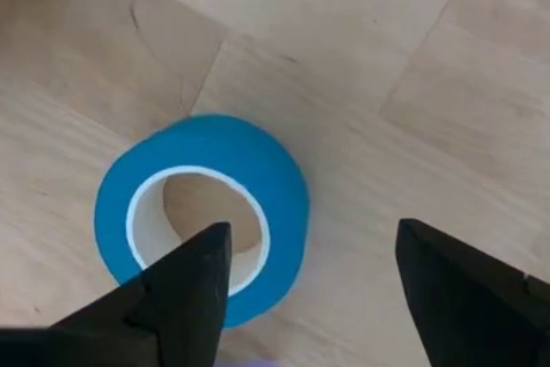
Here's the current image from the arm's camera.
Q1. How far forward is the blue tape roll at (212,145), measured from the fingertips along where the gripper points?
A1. ~0.022 m

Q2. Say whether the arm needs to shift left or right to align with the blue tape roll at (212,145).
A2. left

